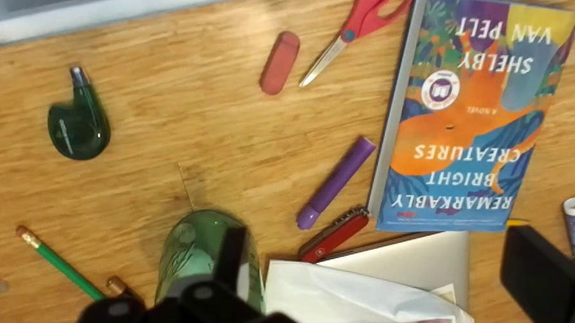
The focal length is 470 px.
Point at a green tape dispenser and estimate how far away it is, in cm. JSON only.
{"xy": [79, 120], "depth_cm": 42.0}
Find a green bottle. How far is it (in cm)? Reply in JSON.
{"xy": [201, 230], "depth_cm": 44.6}
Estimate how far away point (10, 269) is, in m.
0.496
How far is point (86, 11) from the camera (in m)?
0.404
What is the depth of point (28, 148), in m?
0.441
